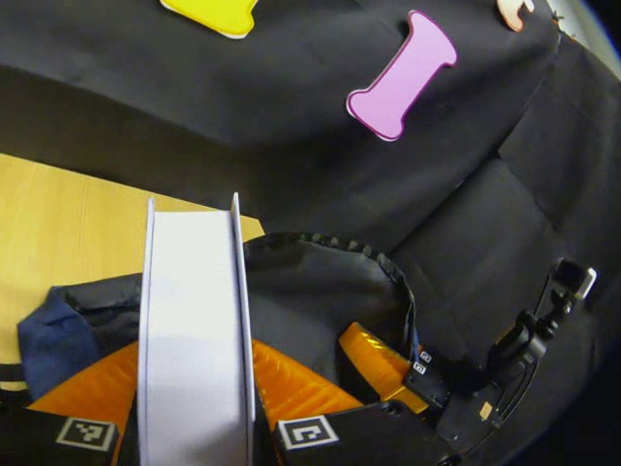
The straight-line distance between the white book at pixel (x=194, y=365) and point (x=226, y=348) is 1.4 centimetres.
The picture puts the white book at pixel (x=194, y=365) at a depth of 9.7 centimetres.
From the viewpoint of this photo, the wooden table at pixel (x=16, y=227) is 28.0 centimetres away.
The real-world distance between point (x=69, y=151) and the wooden table at pixel (x=16, y=227) is approximately 17.9 centimetres.
When point (x=201, y=355) and point (x=461, y=261) are compared by distance to the camera, the closer is point (x=201, y=355).
In the real scene, point (x=461, y=261) and point (x=159, y=263) are separated by 81.6 centimetres, point to point.
Taking depth into account, point (x=57, y=345) and point (x=25, y=238) are 18.8 centimetres apart.
